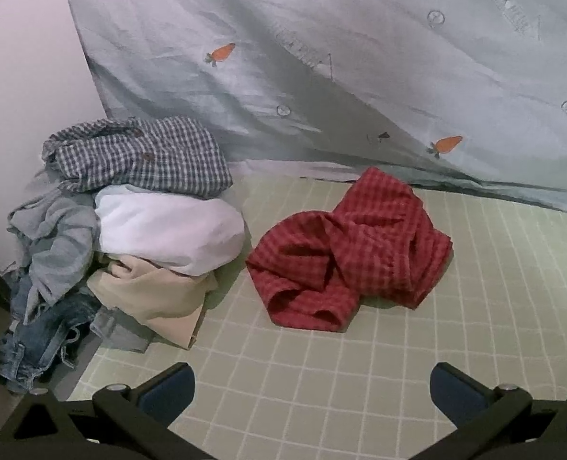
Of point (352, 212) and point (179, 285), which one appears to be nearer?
point (179, 285)

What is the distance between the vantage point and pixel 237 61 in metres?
0.64

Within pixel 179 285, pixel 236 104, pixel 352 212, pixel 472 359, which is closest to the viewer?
pixel 472 359

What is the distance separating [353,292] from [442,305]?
0.396 feet

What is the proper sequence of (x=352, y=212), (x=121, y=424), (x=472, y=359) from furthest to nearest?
(x=352, y=212) > (x=472, y=359) > (x=121, y=424)

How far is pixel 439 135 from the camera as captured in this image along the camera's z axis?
23.21 inches

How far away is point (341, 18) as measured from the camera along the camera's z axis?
535mm

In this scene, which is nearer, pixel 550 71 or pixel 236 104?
pixel 550 71

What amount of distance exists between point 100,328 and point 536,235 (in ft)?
2.32

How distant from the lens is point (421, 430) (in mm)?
295

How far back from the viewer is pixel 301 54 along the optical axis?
0.58 metres

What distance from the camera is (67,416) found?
0.07m

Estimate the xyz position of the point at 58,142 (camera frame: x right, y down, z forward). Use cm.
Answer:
(-35.8, -15.2, 47.7)

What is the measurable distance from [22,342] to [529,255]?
0.77 metres

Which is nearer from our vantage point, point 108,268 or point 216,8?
point 108,268

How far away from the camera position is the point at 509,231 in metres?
0.54

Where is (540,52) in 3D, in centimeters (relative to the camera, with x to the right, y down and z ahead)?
(43.8, -34.1, 45.7)

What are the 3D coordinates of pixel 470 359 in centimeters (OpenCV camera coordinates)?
(21.6, 14.5, 35.4)

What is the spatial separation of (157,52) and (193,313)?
1.745 ft

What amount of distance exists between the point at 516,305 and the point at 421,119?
0.36 m

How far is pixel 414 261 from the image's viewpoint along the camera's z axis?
1.546ft

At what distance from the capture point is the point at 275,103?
2.211ft

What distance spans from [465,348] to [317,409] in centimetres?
19.1
